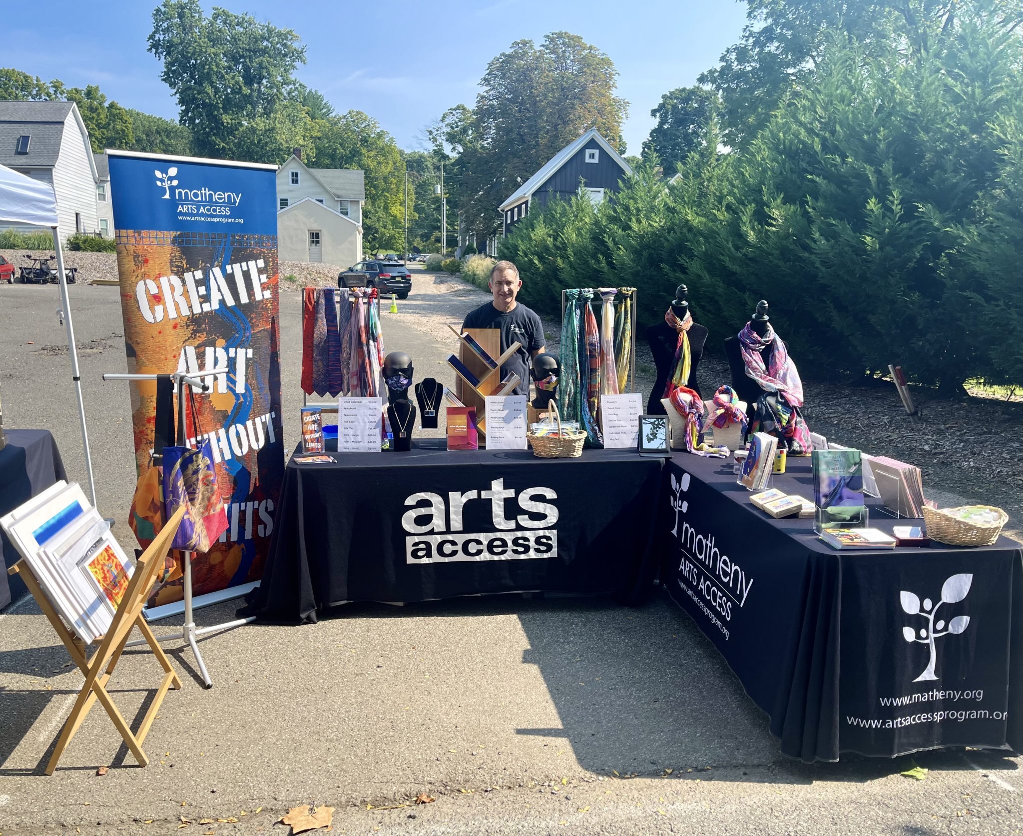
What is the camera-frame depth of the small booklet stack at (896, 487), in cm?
351.8
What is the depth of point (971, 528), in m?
3.03
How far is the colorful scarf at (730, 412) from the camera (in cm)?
466.0
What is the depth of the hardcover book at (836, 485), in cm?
325.8
